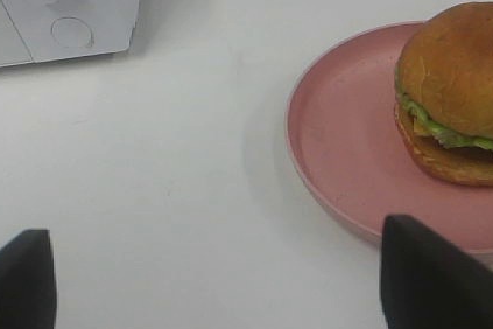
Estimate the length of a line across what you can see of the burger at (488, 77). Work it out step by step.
Physical size ≈ 11.7 cm
Opposite edges: (488, 2), (488, 184)
Size in the image = 184 - 2 = 182 px
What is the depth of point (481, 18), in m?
0.35
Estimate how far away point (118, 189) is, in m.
0.45
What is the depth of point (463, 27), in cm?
35.5
